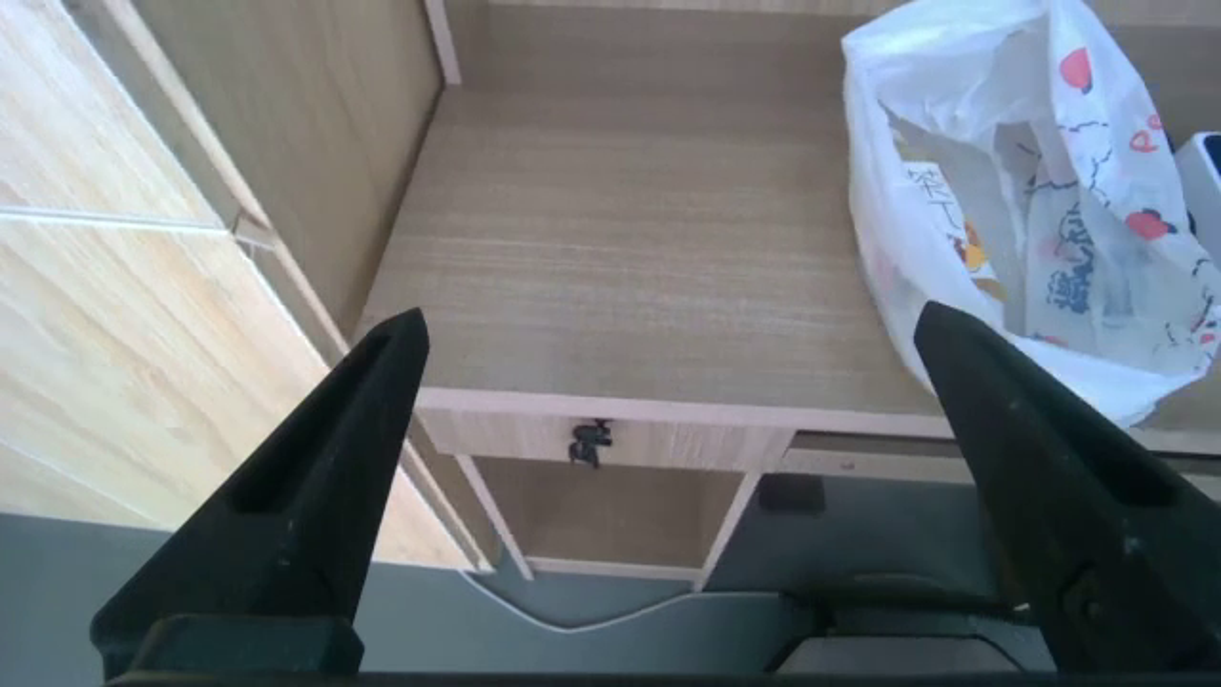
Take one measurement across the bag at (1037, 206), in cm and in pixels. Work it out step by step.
Physical size ~ 22.7 cm
Endpoints: (866, 274), (1169, 154)
Size in the image = sqrt((1169 - 866)**2 + (274 - 154)**2) = 326 px
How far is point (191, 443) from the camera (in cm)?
61.0
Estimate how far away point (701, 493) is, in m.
0.967
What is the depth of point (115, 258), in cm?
37.1
